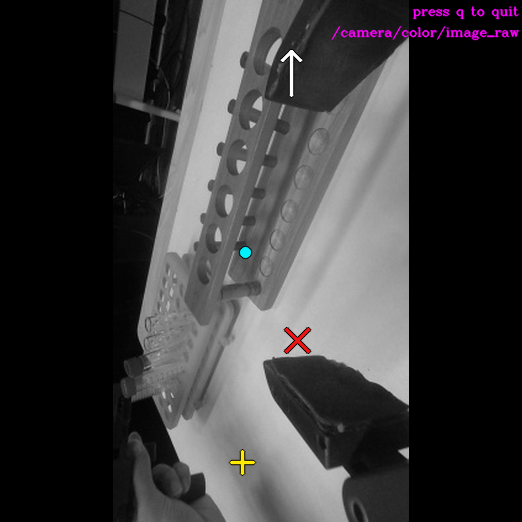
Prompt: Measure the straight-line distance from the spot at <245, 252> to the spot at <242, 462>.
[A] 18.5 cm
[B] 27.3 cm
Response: [B]

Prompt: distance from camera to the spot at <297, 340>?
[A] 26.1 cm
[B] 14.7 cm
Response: [A]

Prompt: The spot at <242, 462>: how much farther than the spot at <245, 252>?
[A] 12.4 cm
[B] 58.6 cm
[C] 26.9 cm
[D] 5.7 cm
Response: [D]

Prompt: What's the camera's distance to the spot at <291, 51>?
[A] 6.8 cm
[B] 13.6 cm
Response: [A]

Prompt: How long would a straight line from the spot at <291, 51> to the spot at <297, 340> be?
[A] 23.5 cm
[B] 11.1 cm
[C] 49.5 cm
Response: [A]

